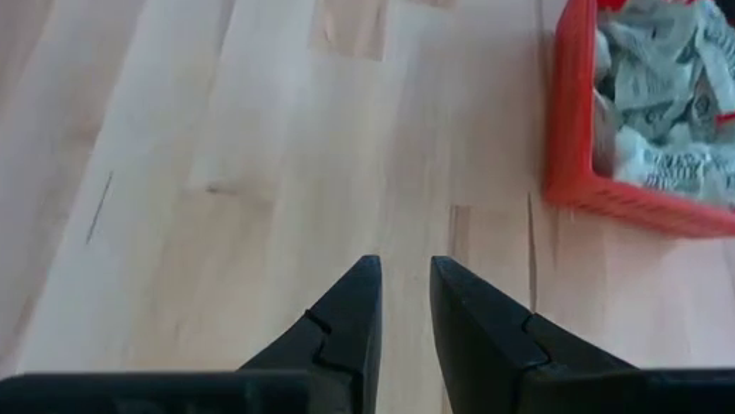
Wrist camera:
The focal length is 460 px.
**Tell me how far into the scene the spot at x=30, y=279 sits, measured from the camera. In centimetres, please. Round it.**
20

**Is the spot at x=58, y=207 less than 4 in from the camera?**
No

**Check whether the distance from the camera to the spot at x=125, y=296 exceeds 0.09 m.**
Yes

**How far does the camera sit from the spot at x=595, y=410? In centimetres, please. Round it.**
4

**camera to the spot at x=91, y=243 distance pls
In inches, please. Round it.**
8

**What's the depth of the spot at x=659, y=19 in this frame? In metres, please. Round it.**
0.23

